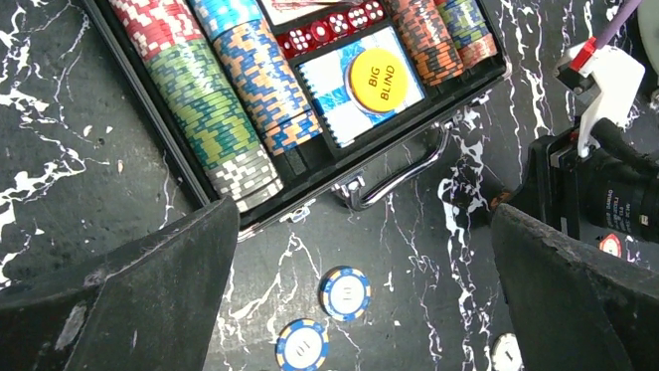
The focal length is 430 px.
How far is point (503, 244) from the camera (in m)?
0.135
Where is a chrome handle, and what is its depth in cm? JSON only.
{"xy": [348, 190], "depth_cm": 31.3}
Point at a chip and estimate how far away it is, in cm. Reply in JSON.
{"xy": [303, 336], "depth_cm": 31.5}
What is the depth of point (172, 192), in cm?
28.5
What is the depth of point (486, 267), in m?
0.407
